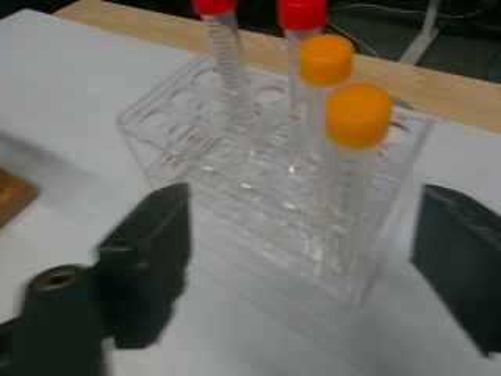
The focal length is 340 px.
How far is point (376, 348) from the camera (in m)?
0.171
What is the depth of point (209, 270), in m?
0.208
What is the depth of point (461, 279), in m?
0.077
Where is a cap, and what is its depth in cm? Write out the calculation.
Location: (357, 102)
Edge pixels: (358, 83), (358, 148)
Size in the image = 148 - 83 = 65 px
True size ≈ 2.2 cm
Depth = focal length * true size / size in the image = 340 * 2.2 / 65 = 11.5 cm
